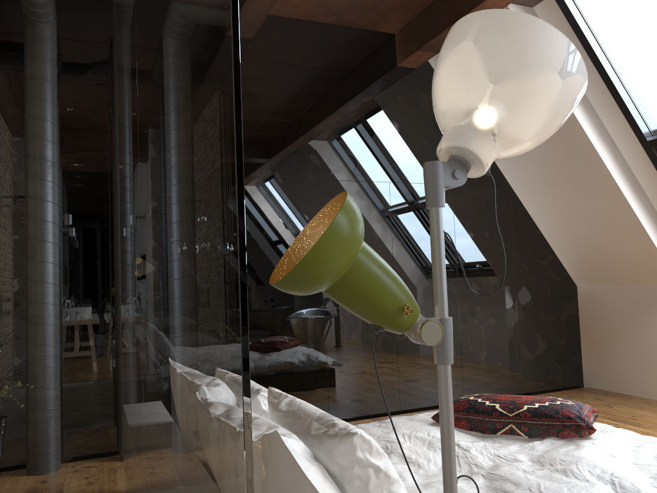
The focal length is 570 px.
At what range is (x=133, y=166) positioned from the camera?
2211 mm

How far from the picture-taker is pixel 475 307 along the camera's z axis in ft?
17.3

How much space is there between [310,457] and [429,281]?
12.5 feet

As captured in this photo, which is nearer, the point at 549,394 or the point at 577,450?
the point at 577,450

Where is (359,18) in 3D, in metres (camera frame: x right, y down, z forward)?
(0.26, -1.93, 4.84)

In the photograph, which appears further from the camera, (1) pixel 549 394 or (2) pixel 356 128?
(1) pixel 549 394

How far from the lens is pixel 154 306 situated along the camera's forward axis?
156 centimetres

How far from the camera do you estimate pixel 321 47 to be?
191 inches

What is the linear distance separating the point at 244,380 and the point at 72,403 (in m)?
3.78

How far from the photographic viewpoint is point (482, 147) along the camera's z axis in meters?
0.92

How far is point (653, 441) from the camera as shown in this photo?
2443 mm

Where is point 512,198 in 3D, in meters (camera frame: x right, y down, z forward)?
(1.79, -0.47, 5.54)

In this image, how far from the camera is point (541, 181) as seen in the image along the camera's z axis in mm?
5191

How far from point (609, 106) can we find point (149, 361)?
13.5 ft

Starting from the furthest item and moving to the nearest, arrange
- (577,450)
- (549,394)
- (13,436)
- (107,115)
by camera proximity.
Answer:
(549,394)
(107,115)
(13,436)
(577,450)

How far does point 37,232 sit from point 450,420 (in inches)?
137

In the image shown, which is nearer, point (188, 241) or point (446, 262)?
point (188, 241)

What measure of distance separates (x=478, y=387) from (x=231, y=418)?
4.87 m

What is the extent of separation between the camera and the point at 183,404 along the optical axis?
109 cm

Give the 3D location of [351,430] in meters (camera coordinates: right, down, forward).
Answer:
(0.06, 0.46, 1.42)

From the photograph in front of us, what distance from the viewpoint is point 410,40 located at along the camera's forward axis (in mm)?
4911

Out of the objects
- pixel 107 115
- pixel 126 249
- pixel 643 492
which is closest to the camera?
pixel 643 492

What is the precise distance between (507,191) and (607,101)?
1.33 metres
